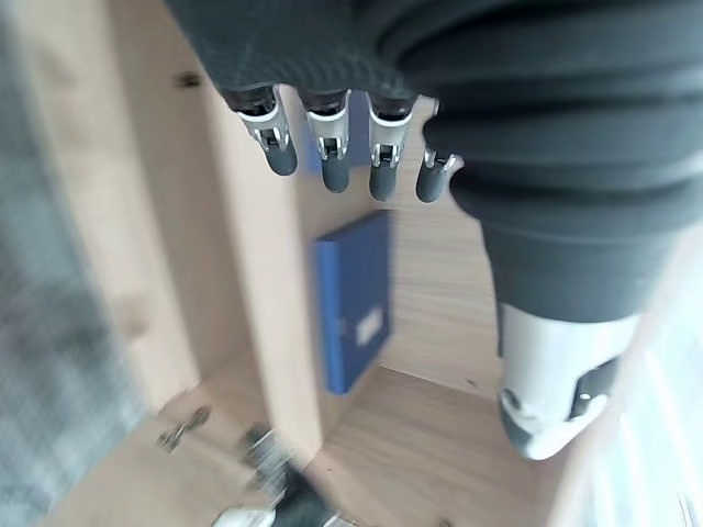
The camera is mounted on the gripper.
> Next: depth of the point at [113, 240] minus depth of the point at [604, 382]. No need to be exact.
Seen from the camera, the point at [113, 240] lies further off than the point at [604, 382] by about 55 centimeters.
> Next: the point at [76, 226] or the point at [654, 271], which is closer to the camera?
When the point at [76, 226] and the point at [654, 271] are compared by distance to the camera, the closer is the point at [654, 271].
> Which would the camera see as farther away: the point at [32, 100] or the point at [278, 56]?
Between the point at [32, 100] and the point at [278, 56], the object deeper in the scene is the point at [32, 100].
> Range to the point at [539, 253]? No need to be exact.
The image puts the point at [539, 253] at a depth of 6 centimeters.
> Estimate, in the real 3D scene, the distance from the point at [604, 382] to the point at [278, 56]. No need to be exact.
The point at [604, 382] and the point at [278, 56] are 10 centimeters apart.
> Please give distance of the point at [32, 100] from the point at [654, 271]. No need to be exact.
The 3D distance between the point at [32, 100] and the point at [654, 271] comes to 78 centimeters.
